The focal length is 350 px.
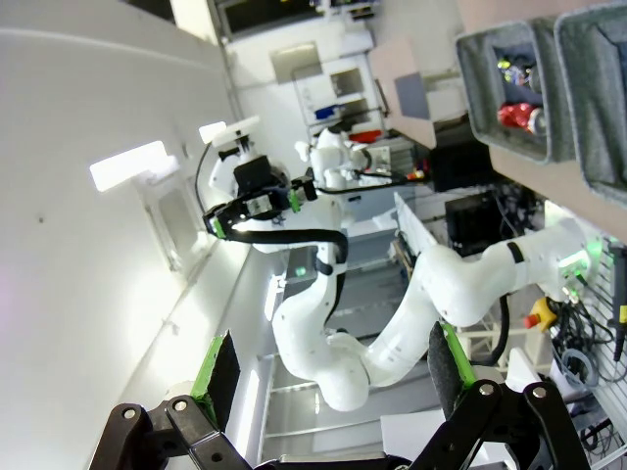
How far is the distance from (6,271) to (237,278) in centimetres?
271.6

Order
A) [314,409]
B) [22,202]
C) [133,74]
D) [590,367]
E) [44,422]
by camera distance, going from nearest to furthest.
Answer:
[590,367] < [44,422] < [22,202] < [133,74] < [314,409]

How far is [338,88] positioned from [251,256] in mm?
2976

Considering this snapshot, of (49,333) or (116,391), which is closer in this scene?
(49,333)

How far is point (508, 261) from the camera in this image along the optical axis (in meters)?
0.68

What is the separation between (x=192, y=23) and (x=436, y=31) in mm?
3605

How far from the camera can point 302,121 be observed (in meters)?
5.56

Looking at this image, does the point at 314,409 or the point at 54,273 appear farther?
the point at 314,409

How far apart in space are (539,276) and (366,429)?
2674 millimetres

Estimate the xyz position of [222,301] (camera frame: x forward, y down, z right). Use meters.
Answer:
(3.297, 0.548, -0.854)

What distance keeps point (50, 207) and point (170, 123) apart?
6.142 feet

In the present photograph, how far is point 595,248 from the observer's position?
1.999 feet

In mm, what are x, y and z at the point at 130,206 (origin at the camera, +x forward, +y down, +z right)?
(2247, -255, -1256)

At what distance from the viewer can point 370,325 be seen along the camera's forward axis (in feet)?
13.37

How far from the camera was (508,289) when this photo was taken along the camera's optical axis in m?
0.70

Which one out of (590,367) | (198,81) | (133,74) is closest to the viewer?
(590,367)

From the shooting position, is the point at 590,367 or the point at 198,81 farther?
the point at 198,81

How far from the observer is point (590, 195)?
17.37 inches

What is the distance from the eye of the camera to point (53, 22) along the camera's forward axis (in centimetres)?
153.6

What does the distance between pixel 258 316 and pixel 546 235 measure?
368.0 cm

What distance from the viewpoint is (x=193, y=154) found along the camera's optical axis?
3.47 metres

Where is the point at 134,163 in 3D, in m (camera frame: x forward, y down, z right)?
(2.393, -0.595, -1.324)

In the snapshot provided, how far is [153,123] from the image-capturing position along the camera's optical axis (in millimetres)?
2794
